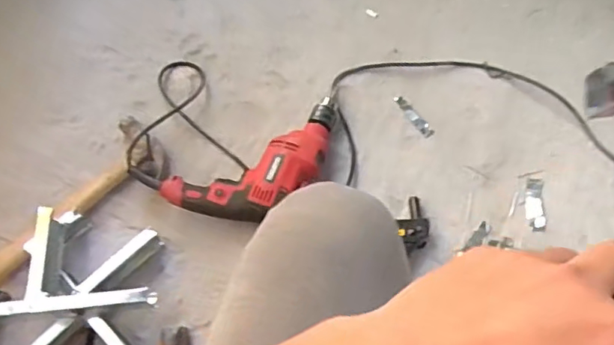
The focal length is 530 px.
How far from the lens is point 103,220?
2.655 ft

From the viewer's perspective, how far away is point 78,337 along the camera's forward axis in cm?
73.3

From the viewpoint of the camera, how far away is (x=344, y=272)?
35.9 cm

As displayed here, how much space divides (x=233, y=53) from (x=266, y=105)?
0.116 meters

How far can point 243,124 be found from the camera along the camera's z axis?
87.9 cm

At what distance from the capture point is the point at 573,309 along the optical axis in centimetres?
18.0

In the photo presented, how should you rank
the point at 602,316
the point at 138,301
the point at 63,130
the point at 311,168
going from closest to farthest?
the point at 602,316 < the point at 138,301 < the point at 311,168 < the point at 63,130

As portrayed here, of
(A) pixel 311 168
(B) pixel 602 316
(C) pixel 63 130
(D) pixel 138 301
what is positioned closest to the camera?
(B) pixel 602 316

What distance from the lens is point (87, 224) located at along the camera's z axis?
0.799 m

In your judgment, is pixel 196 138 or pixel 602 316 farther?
pixel 196 138

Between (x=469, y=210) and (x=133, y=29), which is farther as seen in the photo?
(x=133, y=29)

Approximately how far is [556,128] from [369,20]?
0.361 meters

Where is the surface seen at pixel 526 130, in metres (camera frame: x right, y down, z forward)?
(0.352, -0.067, 0.849)

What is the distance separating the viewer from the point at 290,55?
3.016 feet

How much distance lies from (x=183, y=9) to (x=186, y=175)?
32.2 centimetres

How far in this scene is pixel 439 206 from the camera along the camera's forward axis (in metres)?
0.812

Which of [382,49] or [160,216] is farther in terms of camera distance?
[382,49]

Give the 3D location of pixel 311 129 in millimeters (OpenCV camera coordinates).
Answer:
(6, -64, 804)

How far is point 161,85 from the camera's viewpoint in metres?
0.895

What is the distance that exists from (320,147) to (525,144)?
330 mm

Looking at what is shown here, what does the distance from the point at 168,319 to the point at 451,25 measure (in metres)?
0.676

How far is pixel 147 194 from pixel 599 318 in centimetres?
74.0

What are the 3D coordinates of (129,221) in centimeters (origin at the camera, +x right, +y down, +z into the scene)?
(-26.9, 7.5, 81.4)
